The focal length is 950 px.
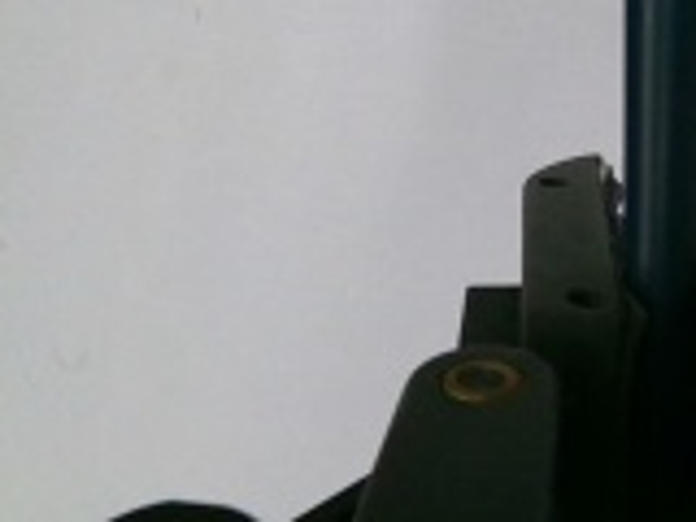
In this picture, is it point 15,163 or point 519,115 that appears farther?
point 15,163

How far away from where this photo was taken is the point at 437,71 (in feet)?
0.713

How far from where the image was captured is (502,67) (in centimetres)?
20.3

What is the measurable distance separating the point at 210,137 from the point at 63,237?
0.074 m

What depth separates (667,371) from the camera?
0.085 metres

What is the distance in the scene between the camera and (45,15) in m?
0.349

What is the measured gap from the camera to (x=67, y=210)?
0.323 m

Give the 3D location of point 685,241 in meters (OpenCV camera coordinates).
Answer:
(0.030, -0.002, 0.081)

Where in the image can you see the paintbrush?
(676, 6)

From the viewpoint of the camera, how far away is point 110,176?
1.010 ft

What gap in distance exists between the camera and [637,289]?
84mm

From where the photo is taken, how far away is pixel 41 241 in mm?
331

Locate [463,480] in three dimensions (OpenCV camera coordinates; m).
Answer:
(0.008, 0.015, 0.064)

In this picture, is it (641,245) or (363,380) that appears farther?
(363,380)

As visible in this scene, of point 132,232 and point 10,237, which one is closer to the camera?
point 132,232

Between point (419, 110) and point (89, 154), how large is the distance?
0.137 m

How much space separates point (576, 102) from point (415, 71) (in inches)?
1.85
